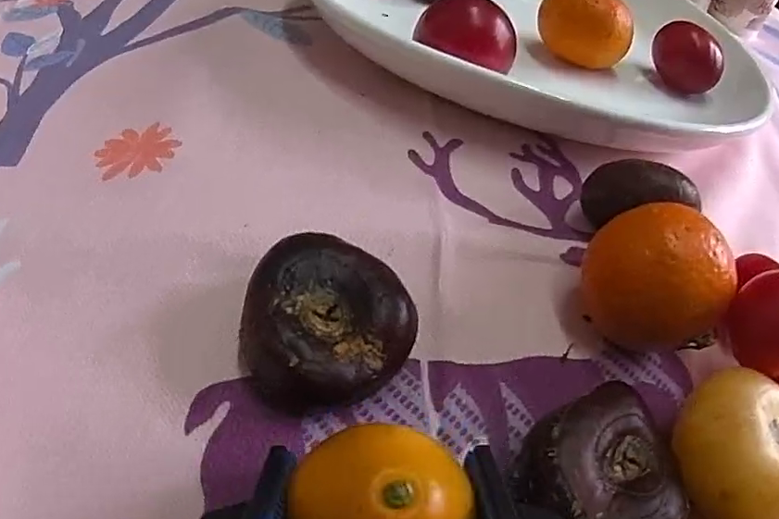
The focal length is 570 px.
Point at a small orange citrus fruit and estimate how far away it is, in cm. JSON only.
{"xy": [380, 512], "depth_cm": 9.0}
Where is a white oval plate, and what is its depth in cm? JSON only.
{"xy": [572, 104], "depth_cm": 17.1}
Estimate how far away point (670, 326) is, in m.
0.134
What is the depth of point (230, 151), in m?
0.187
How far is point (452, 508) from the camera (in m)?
0.094
